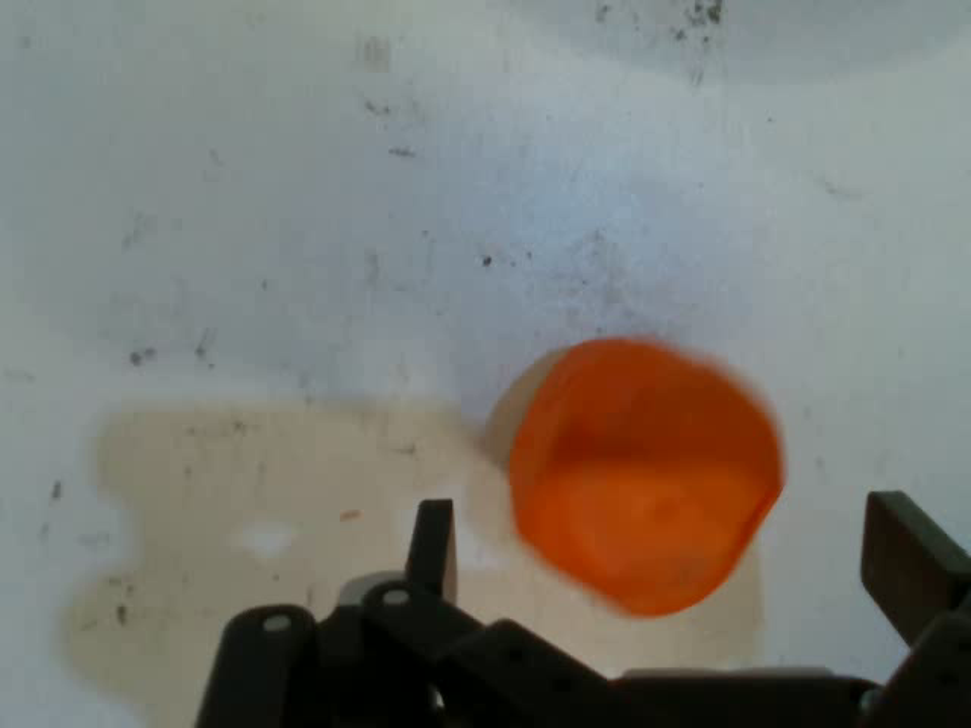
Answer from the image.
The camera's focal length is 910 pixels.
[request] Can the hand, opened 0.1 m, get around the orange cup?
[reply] yes
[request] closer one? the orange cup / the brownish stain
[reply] The nearer one is the orange cup.
